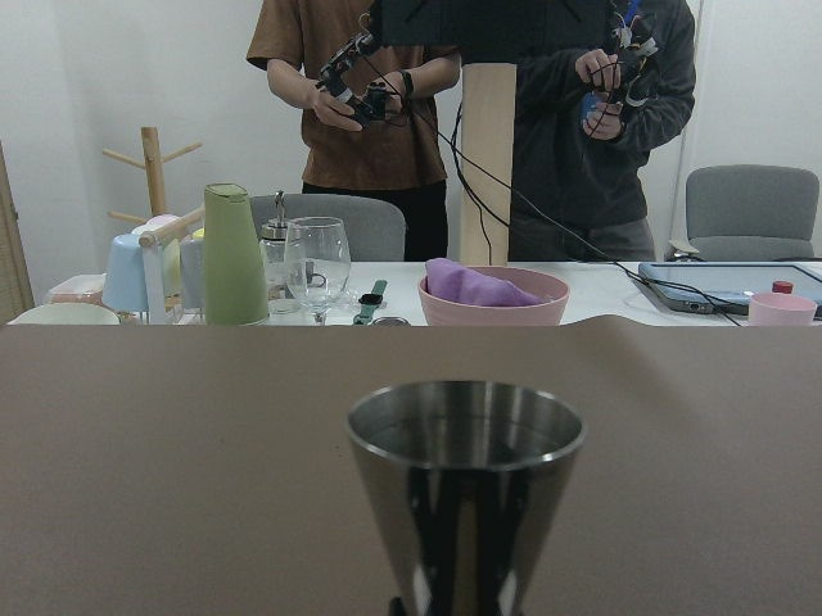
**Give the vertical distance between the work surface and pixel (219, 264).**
4.6 cm

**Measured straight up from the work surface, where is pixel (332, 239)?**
6.8 cm

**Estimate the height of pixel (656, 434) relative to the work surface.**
0.0 cm

